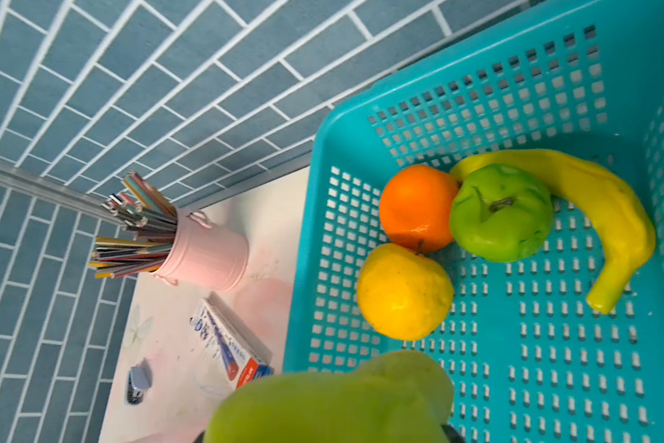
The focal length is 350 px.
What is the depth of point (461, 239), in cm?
26.5
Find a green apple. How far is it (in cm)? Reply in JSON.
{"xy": [501, 212], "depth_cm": 24.5}
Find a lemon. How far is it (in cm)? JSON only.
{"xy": [404, 290], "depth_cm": 26.5}
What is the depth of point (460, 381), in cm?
28.9
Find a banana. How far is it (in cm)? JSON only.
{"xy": [609, 220], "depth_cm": 23.3}
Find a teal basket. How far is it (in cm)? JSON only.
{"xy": [303, 264], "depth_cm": 30.0}
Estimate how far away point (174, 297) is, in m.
0.651
